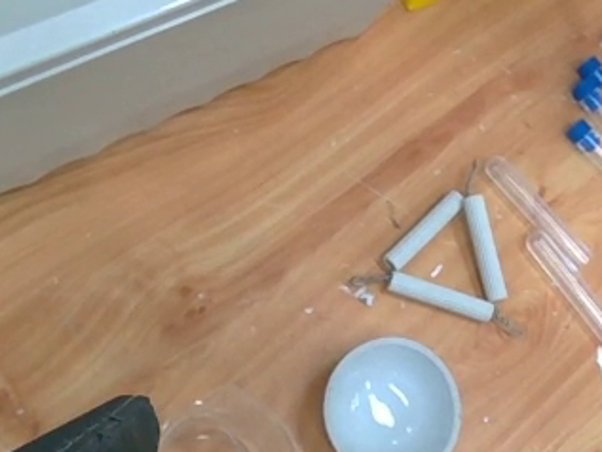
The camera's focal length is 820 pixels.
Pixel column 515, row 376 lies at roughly 40 centimetres from the camera.
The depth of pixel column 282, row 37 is 37 centimetres.
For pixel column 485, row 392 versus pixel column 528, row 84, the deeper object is pixel column 528, row 84.
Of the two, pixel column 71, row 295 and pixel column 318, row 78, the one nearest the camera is pixel column 71, row 295.
